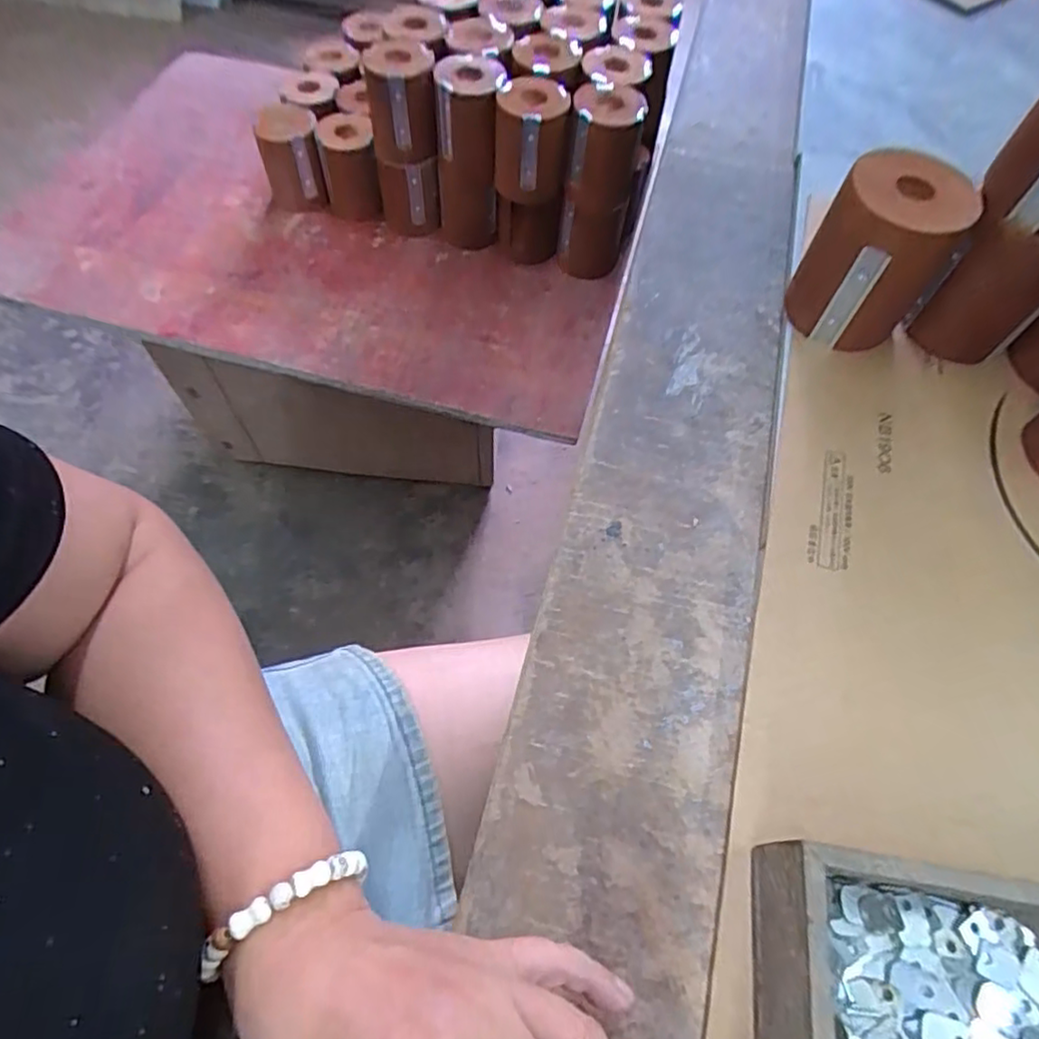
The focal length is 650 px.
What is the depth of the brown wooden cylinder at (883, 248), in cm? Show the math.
Opposite edges: (936, 158), (826, 345)
Physical span ≈ 14.5 cm
Span in pixels = √((936 − 826)² + (345 − 158)²) = 217 px
Depth = focal length × physical span / span in pixels = 650 × 14.5 / 217 = 43.4 cm
